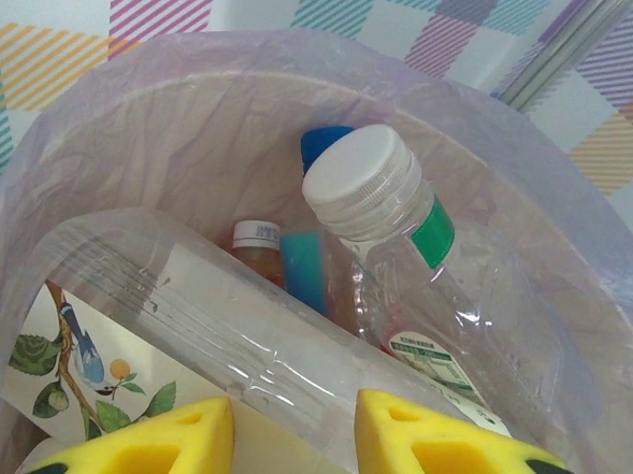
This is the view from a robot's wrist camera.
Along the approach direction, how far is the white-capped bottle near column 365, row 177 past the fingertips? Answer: 2.7 in.
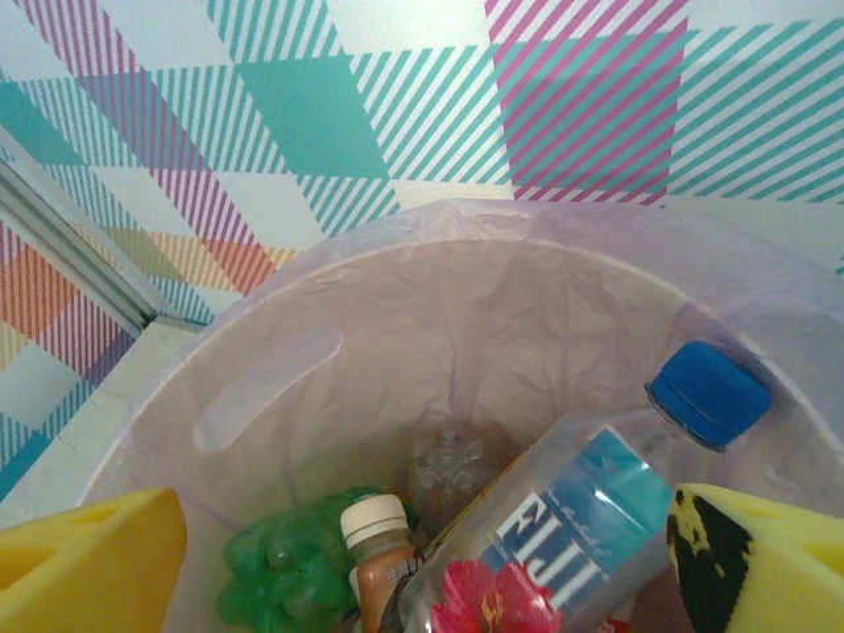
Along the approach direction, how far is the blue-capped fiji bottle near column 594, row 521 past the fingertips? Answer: 2.2 in.
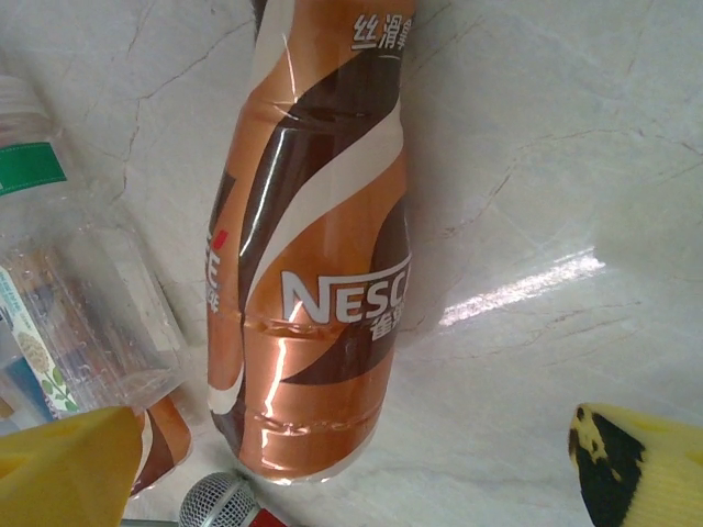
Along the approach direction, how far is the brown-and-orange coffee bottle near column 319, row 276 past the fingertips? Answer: 0.8 in.
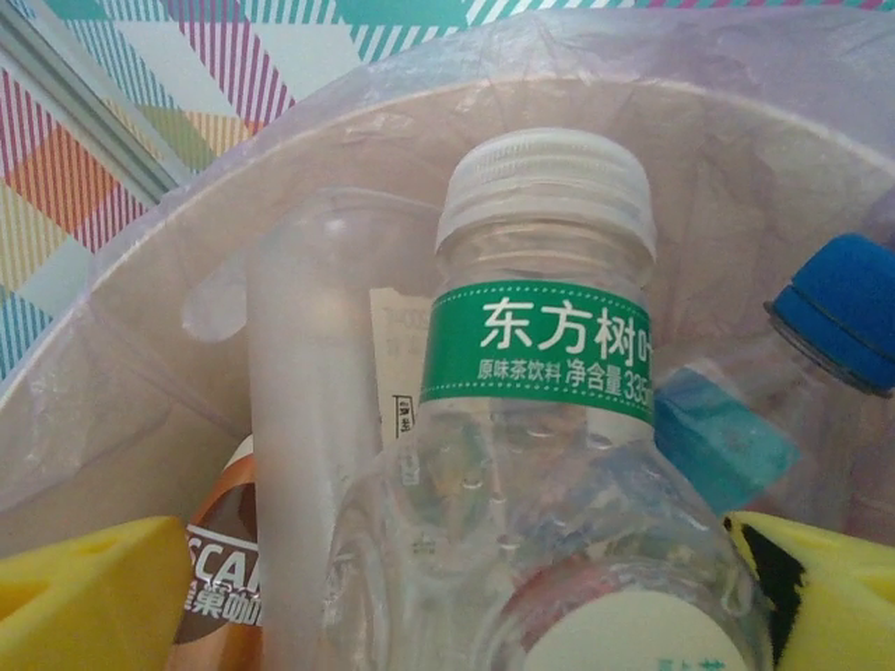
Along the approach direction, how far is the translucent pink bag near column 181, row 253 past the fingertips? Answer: 4.5 in.
